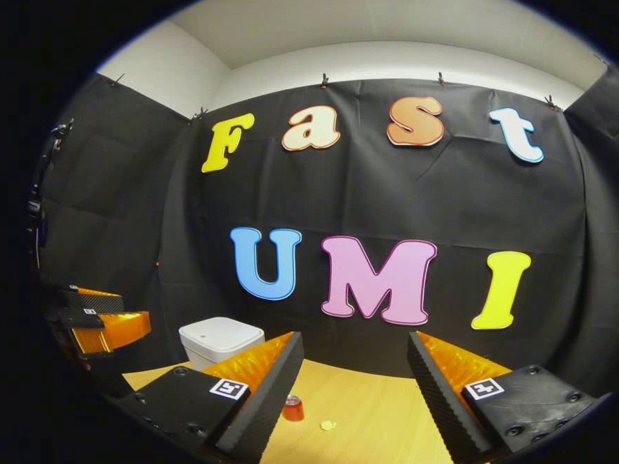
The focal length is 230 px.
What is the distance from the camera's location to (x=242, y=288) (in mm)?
898

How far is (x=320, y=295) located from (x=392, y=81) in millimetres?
1003

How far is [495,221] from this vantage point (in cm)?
47.2

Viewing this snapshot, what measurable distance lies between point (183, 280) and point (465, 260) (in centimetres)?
119.7

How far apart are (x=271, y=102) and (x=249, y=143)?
10.36 inches

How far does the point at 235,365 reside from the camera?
3.85 inches

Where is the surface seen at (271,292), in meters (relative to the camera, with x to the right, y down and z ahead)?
(-0.155, 0.263, 0.819)

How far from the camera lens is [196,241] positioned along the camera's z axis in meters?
1.043

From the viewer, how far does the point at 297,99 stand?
84.2 centimetres

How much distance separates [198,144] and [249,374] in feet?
4.539

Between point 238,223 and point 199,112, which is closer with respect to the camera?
point 238,223

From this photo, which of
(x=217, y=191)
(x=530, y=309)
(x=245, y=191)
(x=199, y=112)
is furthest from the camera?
(x=199, y=112)

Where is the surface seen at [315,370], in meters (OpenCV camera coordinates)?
(-0.010, 0.610, 0.704)

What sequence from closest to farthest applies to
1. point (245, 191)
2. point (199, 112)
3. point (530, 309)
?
1. point (530, 309)
2. point (245, 191)
3. point (199, 112)

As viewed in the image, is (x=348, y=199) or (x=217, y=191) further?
(x=217, y=191)

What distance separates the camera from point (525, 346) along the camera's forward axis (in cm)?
37.3

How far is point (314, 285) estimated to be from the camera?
73.6 cm

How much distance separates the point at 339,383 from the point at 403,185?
2.640 ft

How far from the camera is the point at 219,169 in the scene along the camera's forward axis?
38.49 inches

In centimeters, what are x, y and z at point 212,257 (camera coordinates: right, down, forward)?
(-47.3, 13.1, 98.3)

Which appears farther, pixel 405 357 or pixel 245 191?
pixel 245 191

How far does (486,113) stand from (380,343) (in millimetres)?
1012

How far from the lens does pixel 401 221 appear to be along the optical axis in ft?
1.995
